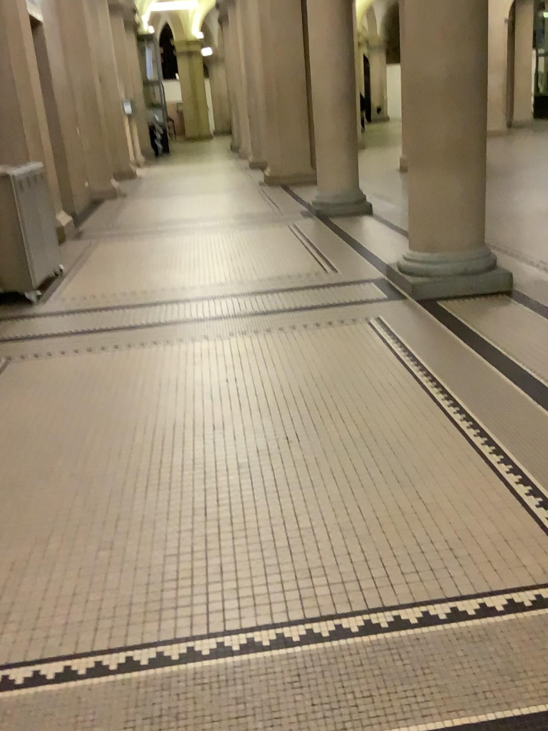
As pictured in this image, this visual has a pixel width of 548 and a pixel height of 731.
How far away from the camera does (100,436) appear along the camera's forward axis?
10.6ft

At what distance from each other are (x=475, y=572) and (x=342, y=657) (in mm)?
508

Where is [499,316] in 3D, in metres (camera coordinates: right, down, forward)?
(1.38, -0.30, 4.39)

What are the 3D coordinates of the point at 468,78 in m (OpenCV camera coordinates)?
(1.26, -1.86, 4.62)

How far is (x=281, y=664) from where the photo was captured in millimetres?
1835

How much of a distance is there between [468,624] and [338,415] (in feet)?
4.63

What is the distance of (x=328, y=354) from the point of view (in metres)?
4.01

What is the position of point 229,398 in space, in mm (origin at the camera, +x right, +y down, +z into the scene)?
(-214, 162, 3519)

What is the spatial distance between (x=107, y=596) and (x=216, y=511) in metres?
0.52

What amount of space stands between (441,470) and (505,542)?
1.62 feet

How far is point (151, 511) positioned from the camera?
2599 mm

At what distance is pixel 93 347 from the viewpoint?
4.54 m

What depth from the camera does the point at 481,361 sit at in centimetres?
368

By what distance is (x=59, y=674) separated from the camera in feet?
6.13

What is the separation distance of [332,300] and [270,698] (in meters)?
3.47

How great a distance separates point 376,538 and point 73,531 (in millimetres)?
1039

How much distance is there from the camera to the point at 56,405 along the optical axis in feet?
12.0

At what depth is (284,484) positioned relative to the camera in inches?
106
